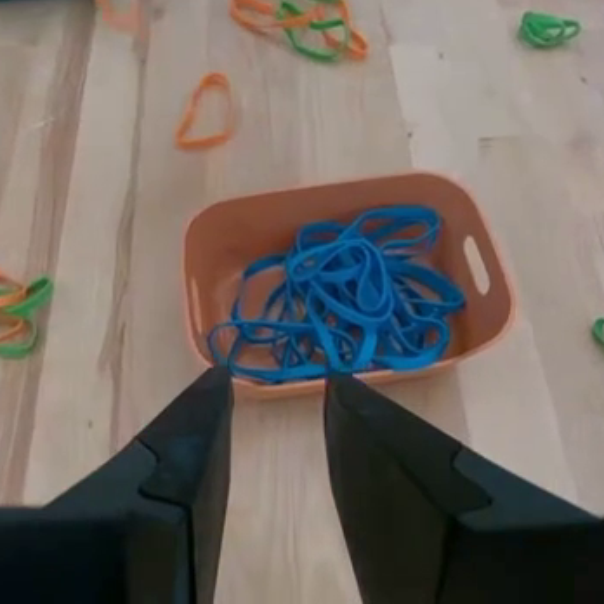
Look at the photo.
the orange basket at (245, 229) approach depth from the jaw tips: 8.4 in
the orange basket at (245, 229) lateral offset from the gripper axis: left 0.1 in
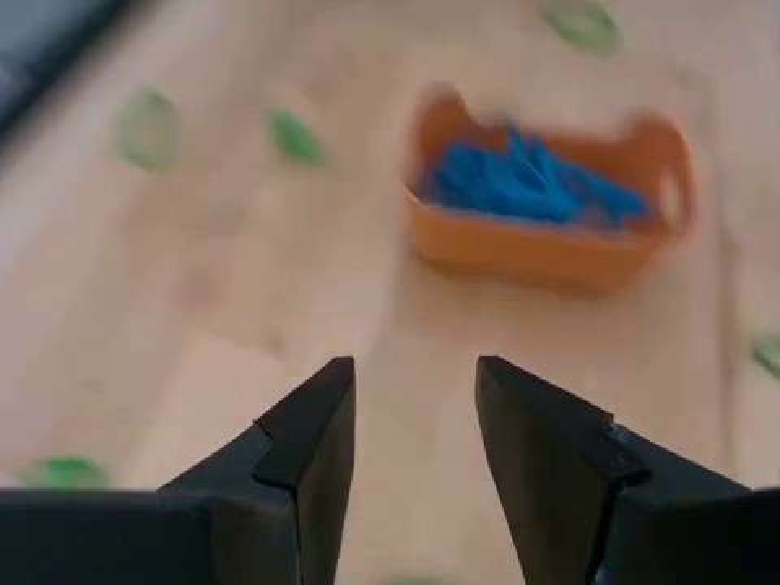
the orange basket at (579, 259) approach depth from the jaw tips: 6.9 in
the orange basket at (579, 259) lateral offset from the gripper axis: right 4.0 in
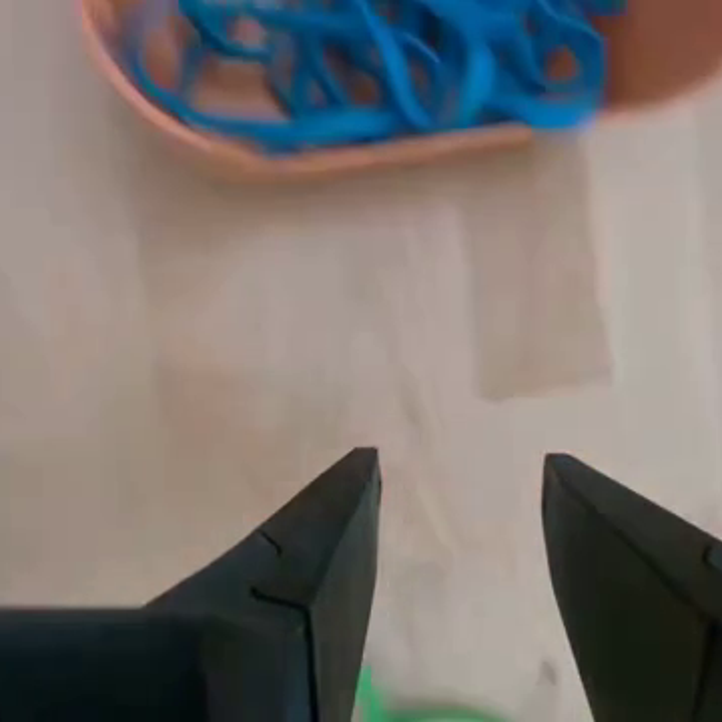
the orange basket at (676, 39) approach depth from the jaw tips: 3.8 in
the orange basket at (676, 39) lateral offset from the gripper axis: right 2.4 in
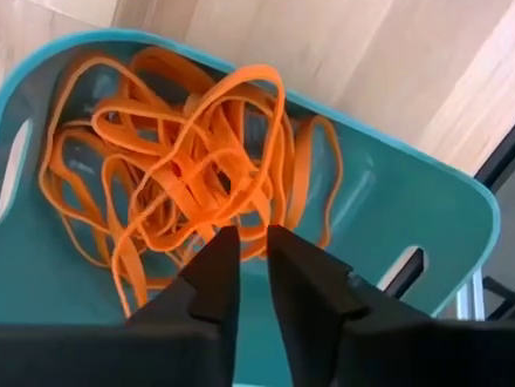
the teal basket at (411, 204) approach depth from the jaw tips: 1.6 in
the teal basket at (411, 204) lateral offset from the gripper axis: right 2.7 in
